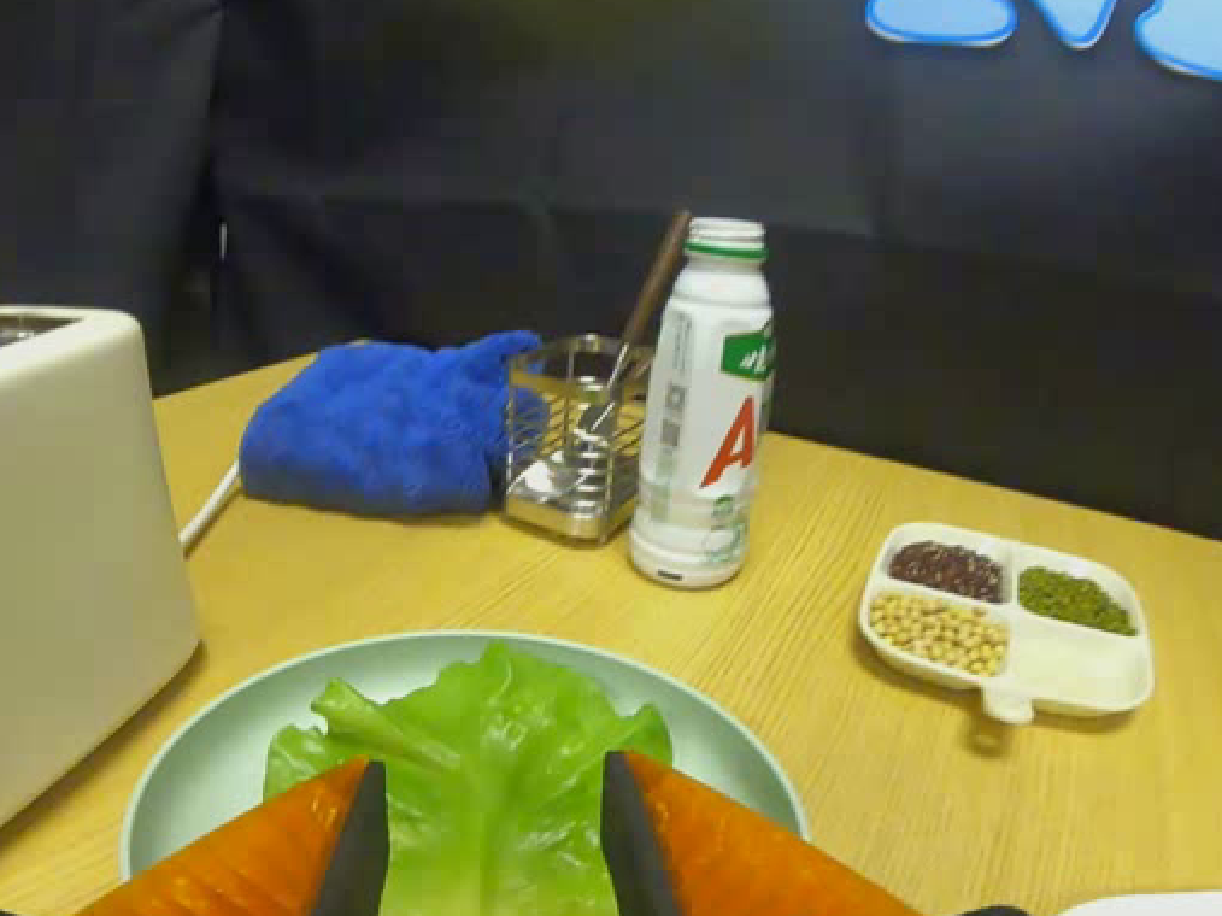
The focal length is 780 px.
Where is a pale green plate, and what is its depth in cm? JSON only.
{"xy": [191, 789], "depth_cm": 20.6}
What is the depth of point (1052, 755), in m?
0.228
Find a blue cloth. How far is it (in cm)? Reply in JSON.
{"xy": [384, 423], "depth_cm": 45.8}
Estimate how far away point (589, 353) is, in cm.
48.0
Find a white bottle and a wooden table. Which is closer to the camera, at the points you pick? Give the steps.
White bottle: at (705, 408), depth ≈ 35.6 cm
Wooden table: at (987, 789), depth ≈ 22.0 cm
Compare the depths: 22.0 < 35.6
Closer: wooden table
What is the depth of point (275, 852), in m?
0.100
